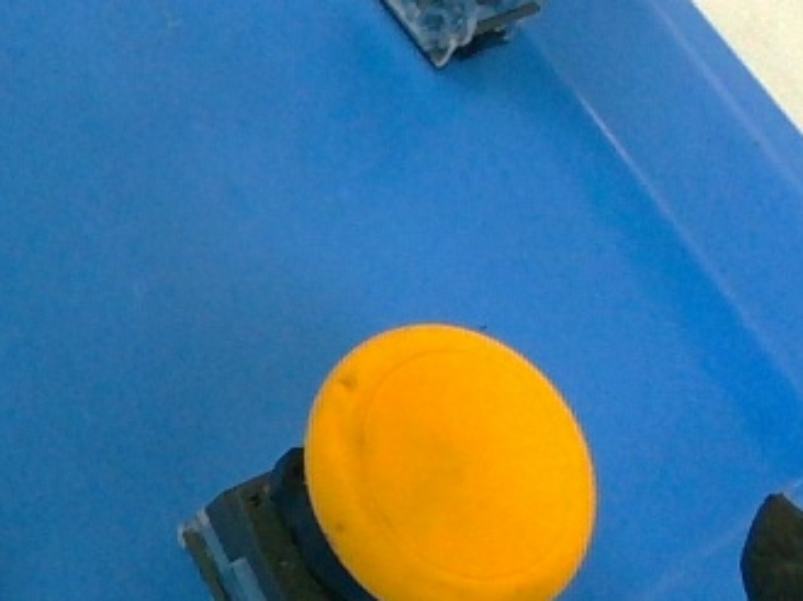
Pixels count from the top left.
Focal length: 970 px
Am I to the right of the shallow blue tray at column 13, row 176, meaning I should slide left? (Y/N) Y
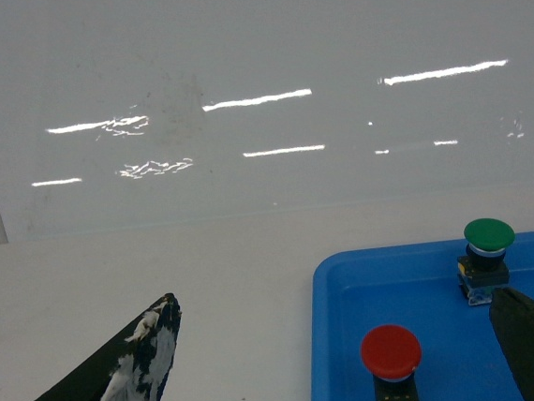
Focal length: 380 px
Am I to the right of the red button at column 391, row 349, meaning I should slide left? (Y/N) N
